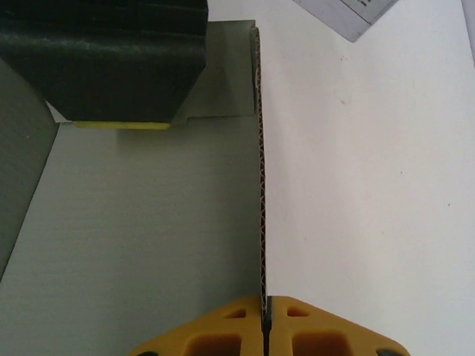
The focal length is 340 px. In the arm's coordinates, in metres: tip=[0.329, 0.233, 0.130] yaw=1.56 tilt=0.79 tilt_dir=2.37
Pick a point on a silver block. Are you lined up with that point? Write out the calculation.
Silver block: pixel (340, 3)
Going straight down, the gripper lands at: (156, 267)
Gap right in the image ~ 0.022 m
Gap up in the image ~ 0.095 m
Image right, in the arm's axes = (cos(yaw), sin(yaw)) = (cos(1.56), sin(1.56)) = (0.011, 1.000)
Image up, in the arm's axes = (-sin(yaw), cos(yaw)) = (-1.000, 0.011)
Move = gap right * image right + gap up * image up = 0.022 * (0.011, 1.000) + 0.095 * (-1.000, 0.011) = (-0.095, 0.023) m
New position = tip + move = (0.329, 0.233) + (-0.095, 0.023) = (0.234, 0.256) m
Length of the move = sqrt((-0.095)**2 + 0.023**2) = 0.098 m
Lined up (within 0.02 m)? 0.098 >= 0.02, so no
